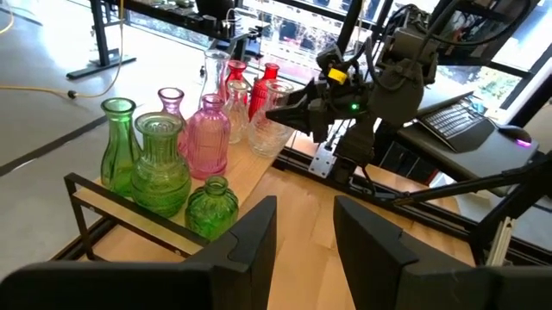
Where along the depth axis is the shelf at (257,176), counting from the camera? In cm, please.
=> 47.1 centimeters from the camera.
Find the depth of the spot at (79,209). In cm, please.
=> Around 38.5 centimeters.
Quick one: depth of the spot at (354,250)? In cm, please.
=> The spot at (354,250) sits about 8.3 centimeters away.
